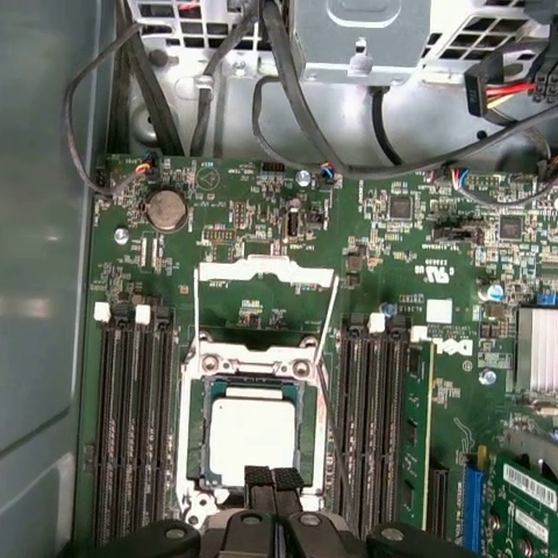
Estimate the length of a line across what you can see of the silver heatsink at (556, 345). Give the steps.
True span ≈ 4.1 cm
Edge pixels: (556, 309), (556, 392)
Apparent span = 392 − 309 = 83 px
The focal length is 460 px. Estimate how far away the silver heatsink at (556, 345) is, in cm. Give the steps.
Depth = focal length × true span ÷ apparent span = 460 × 4.1 ÷ 83 = 22.7 cm
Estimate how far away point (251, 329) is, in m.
0.240
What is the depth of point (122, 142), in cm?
26.0
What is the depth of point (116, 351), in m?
0.238
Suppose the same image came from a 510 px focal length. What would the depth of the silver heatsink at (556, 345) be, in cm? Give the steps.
Depth = focal length × true span ÷ apparent span = 510 × 4.1 ÷ 83 = 25.2 cm
